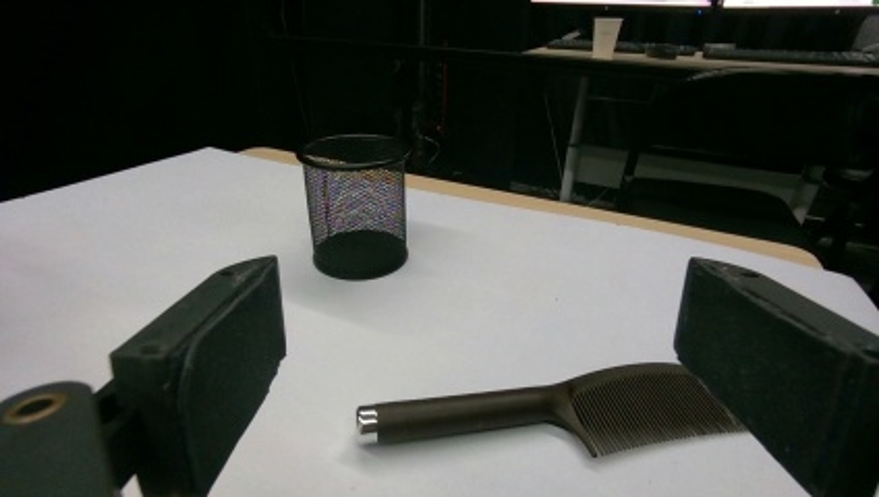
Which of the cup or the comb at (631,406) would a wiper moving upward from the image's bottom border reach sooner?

the comb

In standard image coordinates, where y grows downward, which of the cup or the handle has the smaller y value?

the cup

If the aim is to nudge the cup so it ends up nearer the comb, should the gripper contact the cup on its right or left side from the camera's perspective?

left

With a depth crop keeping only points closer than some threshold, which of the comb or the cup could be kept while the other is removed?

the comb

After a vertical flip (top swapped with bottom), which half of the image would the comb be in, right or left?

right

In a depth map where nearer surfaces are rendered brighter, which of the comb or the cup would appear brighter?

the comb

